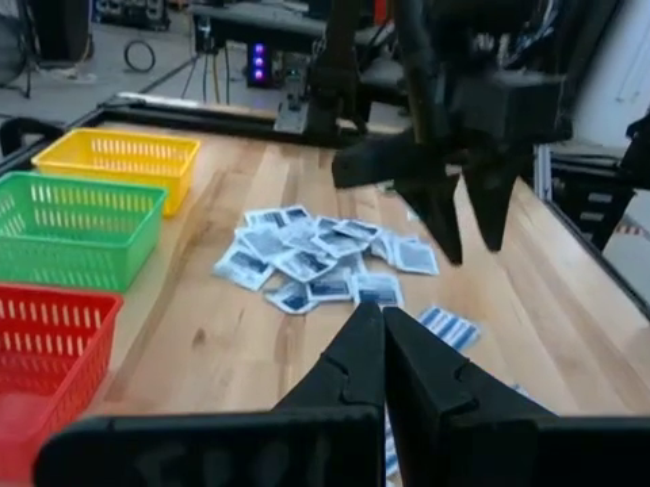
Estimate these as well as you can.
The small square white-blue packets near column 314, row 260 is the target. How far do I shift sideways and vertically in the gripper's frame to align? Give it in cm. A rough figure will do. Left by 4 cm; down by 9 cm.
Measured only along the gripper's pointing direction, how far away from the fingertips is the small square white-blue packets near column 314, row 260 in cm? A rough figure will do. 28 cm.
